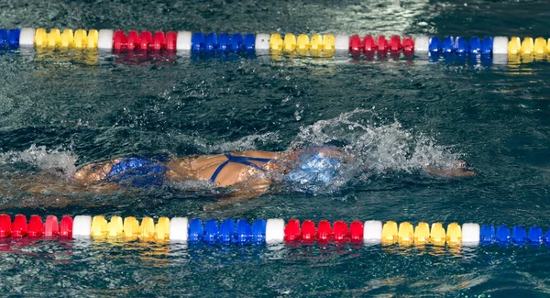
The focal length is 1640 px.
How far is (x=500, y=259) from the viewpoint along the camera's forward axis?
318 inches

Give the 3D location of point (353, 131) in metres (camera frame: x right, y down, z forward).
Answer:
(0.53, -0.12, 11.00)

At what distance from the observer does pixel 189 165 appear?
9.62 metres

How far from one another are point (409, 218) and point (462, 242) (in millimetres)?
521

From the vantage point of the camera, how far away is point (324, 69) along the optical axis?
43.4 ft

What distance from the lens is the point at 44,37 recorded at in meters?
14.2

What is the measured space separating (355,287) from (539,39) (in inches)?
269

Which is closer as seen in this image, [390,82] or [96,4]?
[390,82]

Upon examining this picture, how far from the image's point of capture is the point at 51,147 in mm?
10430

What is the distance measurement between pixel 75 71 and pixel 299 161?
4.02 meters

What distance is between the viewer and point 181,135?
1087 centimetres

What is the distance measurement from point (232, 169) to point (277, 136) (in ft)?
4.94

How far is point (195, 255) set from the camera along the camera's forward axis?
827cm

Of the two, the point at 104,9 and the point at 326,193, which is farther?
the point at 104,9

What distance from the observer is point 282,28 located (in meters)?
15.0

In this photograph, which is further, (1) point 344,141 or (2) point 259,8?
(2) point 259,8

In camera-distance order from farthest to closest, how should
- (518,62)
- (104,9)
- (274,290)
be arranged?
(104,9) > (518,62) > (274,290)

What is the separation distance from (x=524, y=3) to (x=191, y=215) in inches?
323

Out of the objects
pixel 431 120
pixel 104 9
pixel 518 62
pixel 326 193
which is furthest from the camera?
pixel 104 9

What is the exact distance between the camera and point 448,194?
929 centimetres

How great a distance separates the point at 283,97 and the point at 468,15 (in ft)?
13.8

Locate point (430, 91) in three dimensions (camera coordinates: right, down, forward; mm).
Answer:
(1157, -430, 12203)

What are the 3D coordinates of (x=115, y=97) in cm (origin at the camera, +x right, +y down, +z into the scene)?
(-117, -37, 1196)
